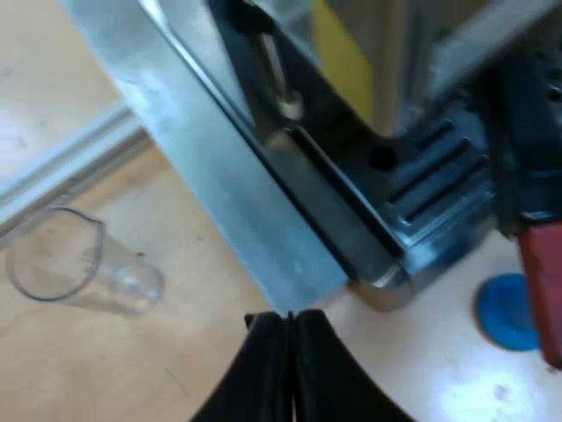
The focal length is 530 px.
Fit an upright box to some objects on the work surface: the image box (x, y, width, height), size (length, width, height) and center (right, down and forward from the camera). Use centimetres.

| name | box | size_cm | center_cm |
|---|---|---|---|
| clear plastic beaker | [6, 207, 157, 107] | [5.3, 5.1, 11.2] | [-11.7, 3.9, 34.9] |

